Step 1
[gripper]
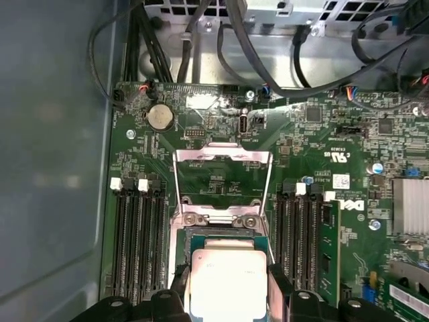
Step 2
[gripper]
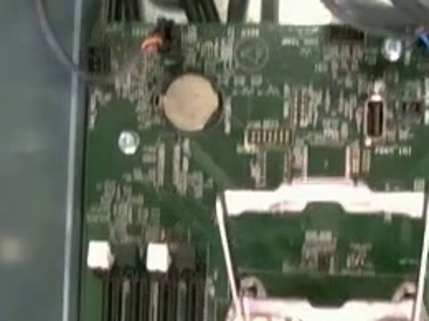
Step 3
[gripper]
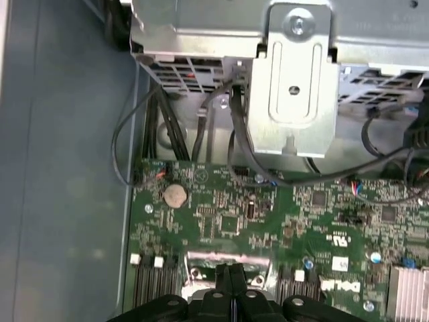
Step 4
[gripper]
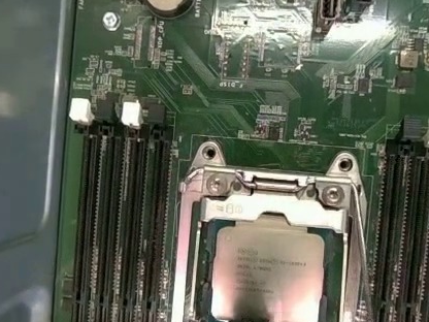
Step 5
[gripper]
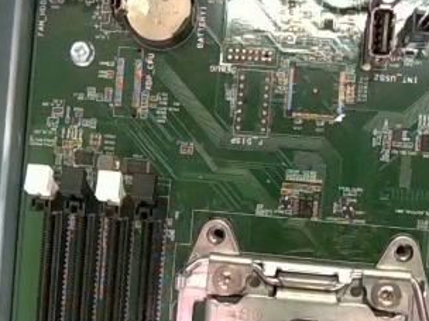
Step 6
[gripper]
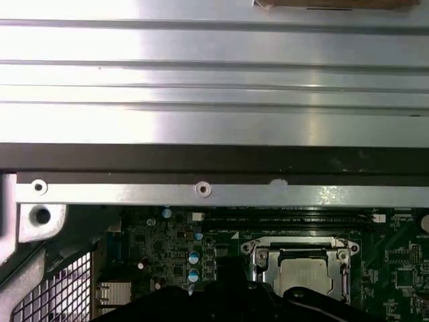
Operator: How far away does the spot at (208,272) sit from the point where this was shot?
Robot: 22.6 cm
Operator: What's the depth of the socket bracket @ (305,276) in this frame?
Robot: 21.9 cm
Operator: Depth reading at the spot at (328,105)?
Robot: 25.3 cm
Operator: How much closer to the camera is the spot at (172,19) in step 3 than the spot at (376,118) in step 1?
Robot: 5.9 cm
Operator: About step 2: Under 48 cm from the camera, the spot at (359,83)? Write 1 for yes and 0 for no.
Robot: 1
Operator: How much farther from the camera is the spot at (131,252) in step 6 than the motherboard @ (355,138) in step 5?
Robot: 6.0 cm
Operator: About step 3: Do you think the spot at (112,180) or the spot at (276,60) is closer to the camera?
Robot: the spot at (276,60)
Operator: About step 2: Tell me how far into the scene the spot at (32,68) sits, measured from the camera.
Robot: 21.3 cm
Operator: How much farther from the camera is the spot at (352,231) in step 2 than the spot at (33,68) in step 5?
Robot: 4.8 cm
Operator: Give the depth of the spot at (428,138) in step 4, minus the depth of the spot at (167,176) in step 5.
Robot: -2.4 cm
